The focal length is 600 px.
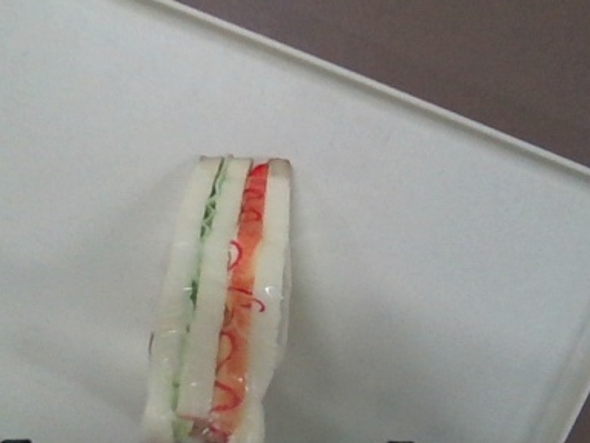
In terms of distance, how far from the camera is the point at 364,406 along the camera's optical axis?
314mm

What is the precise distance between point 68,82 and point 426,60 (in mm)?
176

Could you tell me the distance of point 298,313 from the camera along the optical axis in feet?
1.009

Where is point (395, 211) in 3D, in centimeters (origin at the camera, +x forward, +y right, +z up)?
(30.5, 5.0, 0.5)

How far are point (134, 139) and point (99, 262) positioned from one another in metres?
0.065

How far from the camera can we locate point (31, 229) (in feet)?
0.979

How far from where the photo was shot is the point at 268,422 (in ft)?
1.025

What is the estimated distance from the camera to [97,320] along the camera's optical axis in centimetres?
30.4

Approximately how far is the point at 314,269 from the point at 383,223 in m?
0.042

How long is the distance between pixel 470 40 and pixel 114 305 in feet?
0.727

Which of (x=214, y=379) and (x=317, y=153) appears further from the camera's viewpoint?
(x=317, y=153)

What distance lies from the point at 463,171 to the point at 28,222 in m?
0.222

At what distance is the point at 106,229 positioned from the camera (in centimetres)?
30.0

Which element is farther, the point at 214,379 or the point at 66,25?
the point at 66,25

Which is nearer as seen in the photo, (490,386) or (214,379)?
(214,379)

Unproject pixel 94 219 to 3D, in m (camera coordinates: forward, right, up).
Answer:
(0.299, -0.102, 0.001)

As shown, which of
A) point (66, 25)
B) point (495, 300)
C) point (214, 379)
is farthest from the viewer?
point (495, 300)

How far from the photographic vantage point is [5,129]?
29.4 centimetres

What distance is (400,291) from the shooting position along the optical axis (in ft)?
1.013

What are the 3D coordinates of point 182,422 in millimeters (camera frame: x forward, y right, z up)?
(208, -41, -72)

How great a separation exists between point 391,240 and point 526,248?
0.069 metres

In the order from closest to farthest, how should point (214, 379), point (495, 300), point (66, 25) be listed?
1. point (214, 379)
2. point (66, 25)
3. point (495, 300)

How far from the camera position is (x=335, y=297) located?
0.308 m
